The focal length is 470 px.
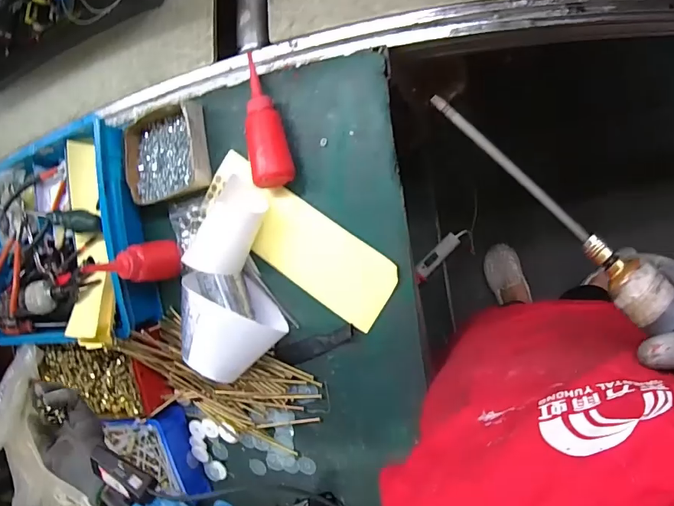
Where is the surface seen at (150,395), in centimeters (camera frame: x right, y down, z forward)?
(-25.8, 18.5, 57.6)

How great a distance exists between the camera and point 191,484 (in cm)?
58.0

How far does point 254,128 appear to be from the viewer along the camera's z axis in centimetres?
51.5

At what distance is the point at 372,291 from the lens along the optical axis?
0.52m

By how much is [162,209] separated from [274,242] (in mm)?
165

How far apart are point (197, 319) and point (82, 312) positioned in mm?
189

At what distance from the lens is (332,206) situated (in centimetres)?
53.3

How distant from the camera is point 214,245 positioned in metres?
0.54

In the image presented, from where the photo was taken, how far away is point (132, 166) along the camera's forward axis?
582mm

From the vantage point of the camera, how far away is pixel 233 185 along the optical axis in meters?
0.54

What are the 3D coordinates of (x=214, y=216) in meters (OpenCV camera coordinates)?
(-0.146, -0.040, 0.541)

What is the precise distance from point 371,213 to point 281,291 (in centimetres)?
14.4

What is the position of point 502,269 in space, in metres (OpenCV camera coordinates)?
(0.429, 0.045, 1.175)

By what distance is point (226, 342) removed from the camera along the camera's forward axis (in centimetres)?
51.5

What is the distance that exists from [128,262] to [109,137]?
0.546 ft

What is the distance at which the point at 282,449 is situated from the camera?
0.58m
